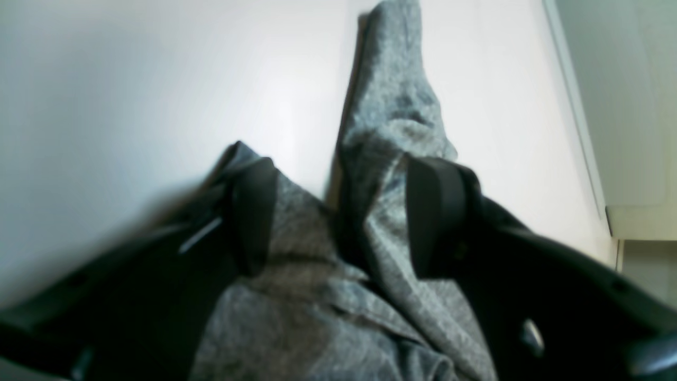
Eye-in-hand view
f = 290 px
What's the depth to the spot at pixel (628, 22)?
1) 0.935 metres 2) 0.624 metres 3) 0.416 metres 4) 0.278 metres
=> 3)
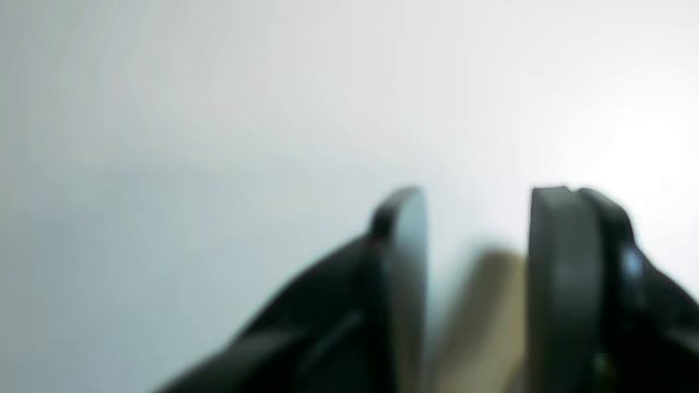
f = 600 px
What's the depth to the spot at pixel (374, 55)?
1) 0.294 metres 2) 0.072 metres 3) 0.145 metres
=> 3)
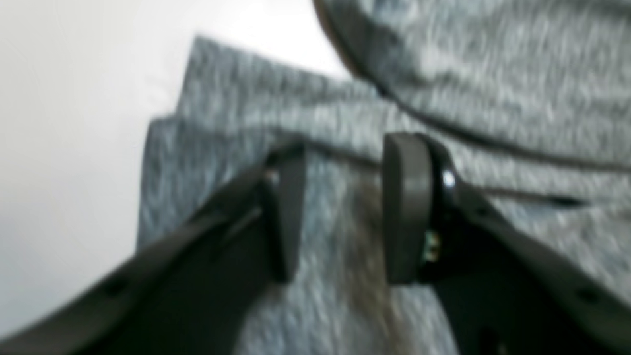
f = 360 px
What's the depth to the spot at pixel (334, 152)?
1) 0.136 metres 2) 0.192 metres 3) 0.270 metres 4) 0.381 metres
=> 1)
